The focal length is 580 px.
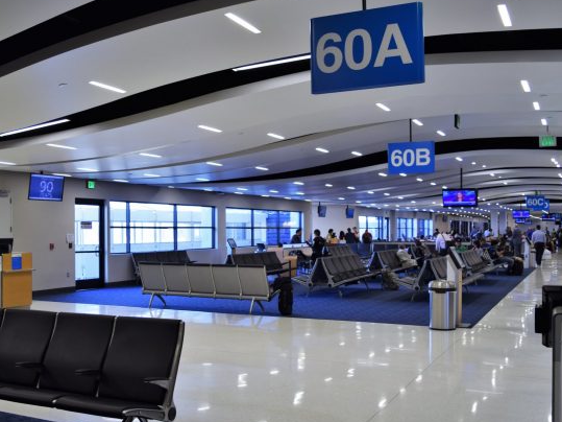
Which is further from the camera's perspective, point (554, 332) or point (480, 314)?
point (480, 314)

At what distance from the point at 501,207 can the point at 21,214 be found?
47249 millimetres

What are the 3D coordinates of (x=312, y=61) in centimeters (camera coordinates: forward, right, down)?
(488, 25, -123)

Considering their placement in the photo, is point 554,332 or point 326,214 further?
point 326,214

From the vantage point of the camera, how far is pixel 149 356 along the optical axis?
435cm

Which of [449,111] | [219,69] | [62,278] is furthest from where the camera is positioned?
[62,278]

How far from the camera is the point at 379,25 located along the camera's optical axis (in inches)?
180

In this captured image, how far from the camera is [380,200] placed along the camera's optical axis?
37.6m

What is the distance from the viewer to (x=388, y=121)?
1264 cm

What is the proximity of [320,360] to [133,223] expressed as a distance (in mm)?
14857

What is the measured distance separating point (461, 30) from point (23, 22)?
462 centimetres

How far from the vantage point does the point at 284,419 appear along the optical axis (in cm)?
506

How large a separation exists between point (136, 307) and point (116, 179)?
7.37m

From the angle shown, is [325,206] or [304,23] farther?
[325,206]

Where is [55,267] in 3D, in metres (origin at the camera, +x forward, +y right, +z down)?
(17.21, -6.80, 1.71)

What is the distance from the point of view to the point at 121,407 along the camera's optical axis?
13.1 ft

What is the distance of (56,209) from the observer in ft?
56.8

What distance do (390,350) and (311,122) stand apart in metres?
5.23

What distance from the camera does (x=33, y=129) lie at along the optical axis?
11541mm

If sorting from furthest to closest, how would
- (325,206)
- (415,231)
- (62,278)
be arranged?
(415,231) → (325,206) → (62,278)

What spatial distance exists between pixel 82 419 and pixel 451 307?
6.71m

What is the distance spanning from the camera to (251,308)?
11748mm

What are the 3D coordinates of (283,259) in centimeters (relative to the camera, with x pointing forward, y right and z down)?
(2232, 7, 185)
